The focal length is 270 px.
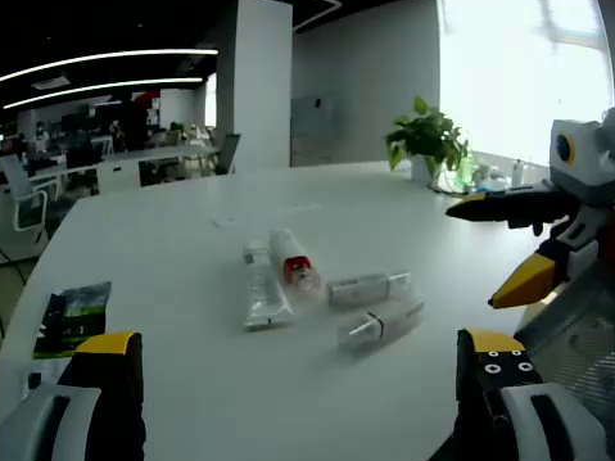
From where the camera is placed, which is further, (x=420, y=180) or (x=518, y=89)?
(x=518, y=89)

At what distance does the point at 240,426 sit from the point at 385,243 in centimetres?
42.9

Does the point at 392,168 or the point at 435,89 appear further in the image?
the point at 435,89

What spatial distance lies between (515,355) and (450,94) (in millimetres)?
2684

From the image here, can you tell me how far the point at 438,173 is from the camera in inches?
39.41

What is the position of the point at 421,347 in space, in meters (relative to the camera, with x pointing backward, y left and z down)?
(-0.267, -0.127, 0.133)

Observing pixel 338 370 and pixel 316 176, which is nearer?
pixel 338 370

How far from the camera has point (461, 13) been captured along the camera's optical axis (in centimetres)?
165.0

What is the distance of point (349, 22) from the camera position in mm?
2652

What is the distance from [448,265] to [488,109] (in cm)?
220.3

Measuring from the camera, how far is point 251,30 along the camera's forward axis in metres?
2.35

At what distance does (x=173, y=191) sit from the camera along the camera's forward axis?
34.93 inches

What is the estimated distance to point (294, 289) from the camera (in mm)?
369

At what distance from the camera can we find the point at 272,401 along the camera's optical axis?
0.680 ft

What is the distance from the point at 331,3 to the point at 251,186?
10.376 ft

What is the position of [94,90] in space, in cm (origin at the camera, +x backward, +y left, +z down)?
(-399.9, 469.8, -297.2)

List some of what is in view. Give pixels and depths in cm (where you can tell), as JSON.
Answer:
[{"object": "flat clear-white tube", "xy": [265, 295]}, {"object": "green packet", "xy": [75, 317]}, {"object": "round white table", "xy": [208, 416], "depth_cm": 18.3}, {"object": "red cap", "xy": [295, 261], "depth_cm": 38.8}]

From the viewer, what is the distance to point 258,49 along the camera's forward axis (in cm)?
249.5
